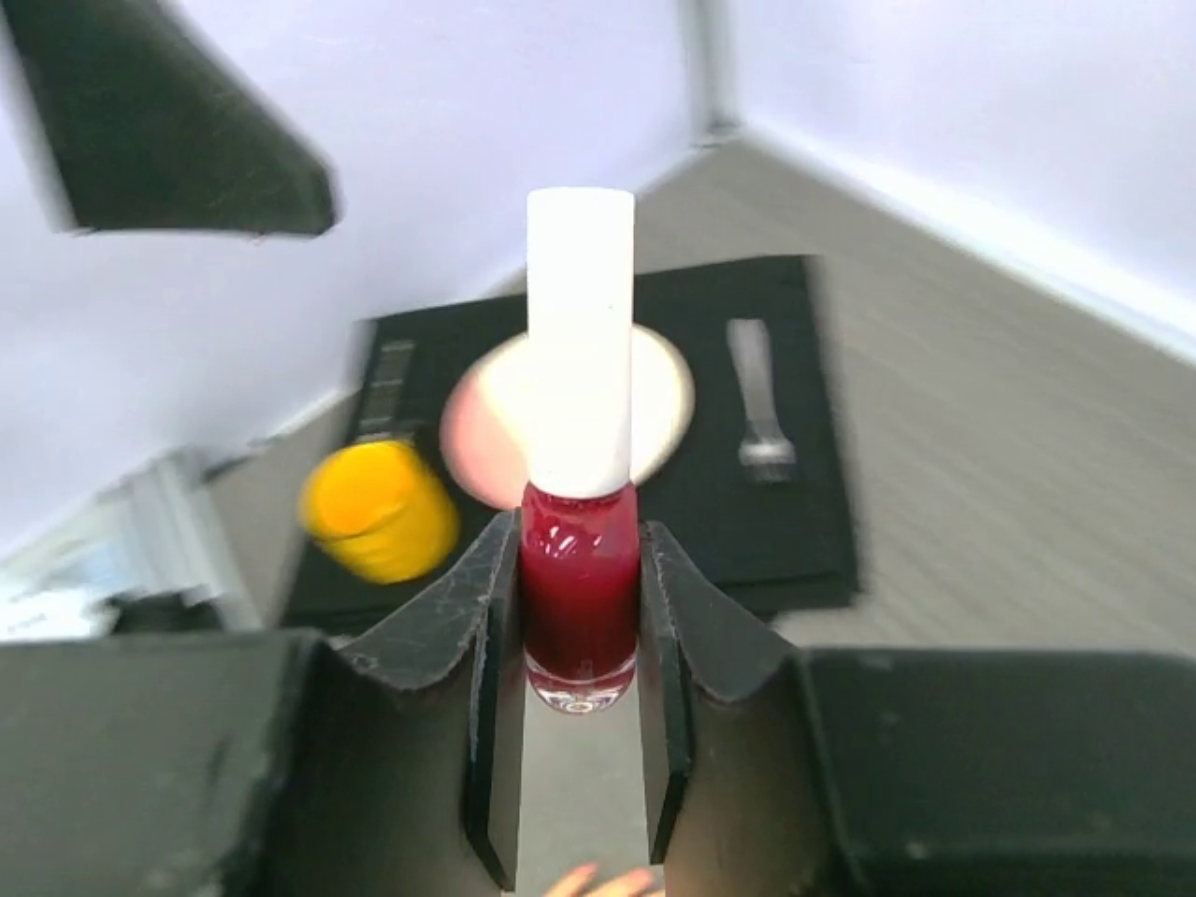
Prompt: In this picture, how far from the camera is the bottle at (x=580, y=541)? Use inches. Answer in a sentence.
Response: Judging by eye, the bottle at (x=580, y=541) is 4 inches from the camera.

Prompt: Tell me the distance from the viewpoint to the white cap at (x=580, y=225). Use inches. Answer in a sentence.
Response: From where the picture was taken, the white cap at (x=580, y=225) is about 4 inches away.

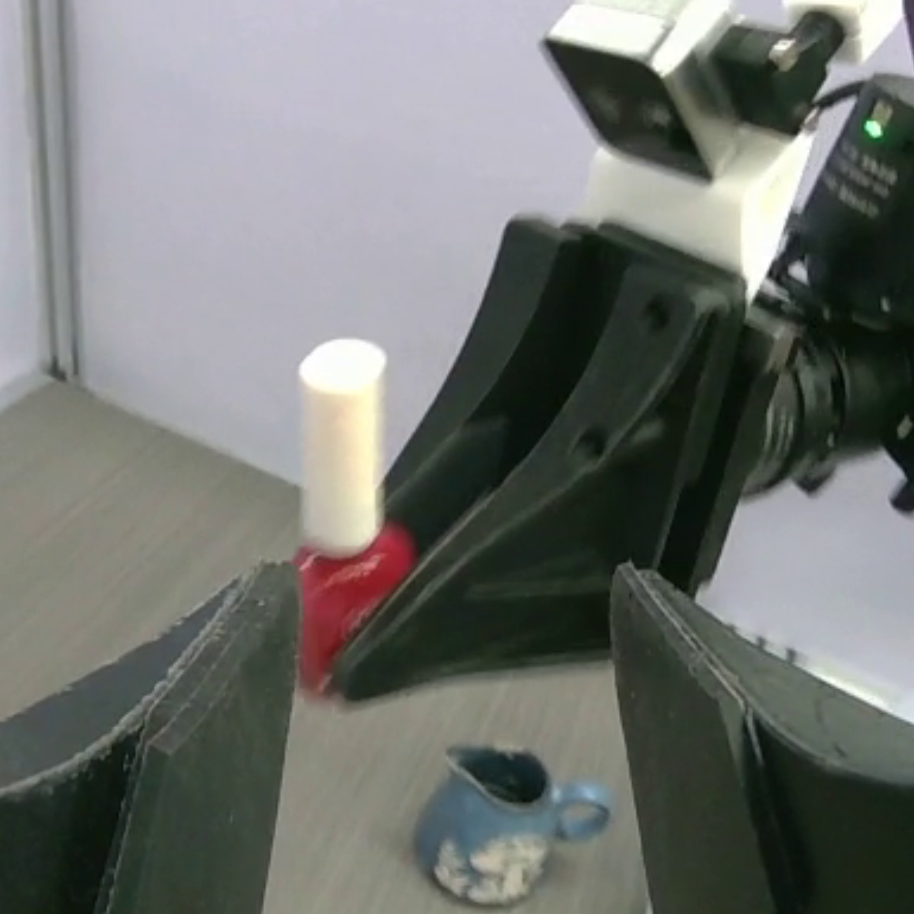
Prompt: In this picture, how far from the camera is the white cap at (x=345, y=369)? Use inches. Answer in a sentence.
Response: Judging by eye, the white cap at (x=345, y=369) is 7 inches from the camera.

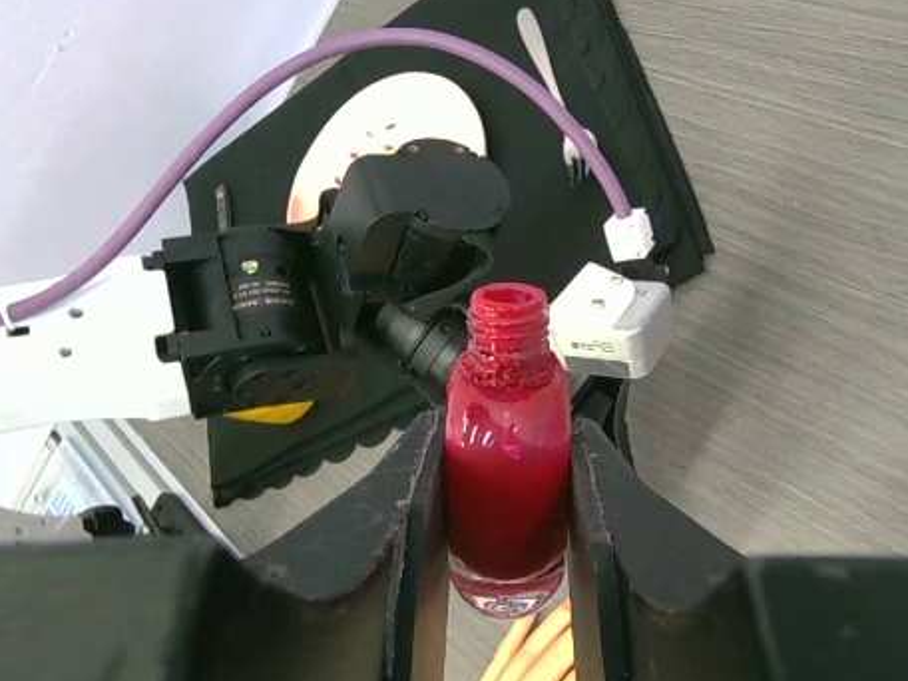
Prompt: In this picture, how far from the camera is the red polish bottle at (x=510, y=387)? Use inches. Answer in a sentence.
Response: Judging by eye, the red polish bottle at (x=510, y=387) is 5 inches from the camera.

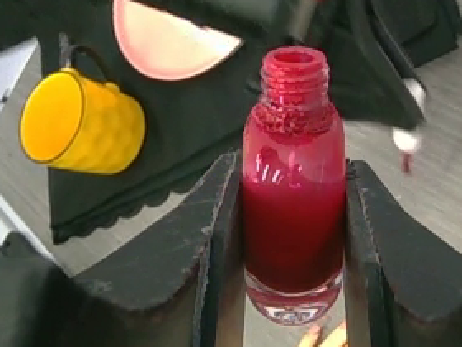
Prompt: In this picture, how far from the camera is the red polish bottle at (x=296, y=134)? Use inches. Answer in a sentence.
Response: Judging by eye, the red polish bottle at (x=296, y=134) is 5 inches from the camera.

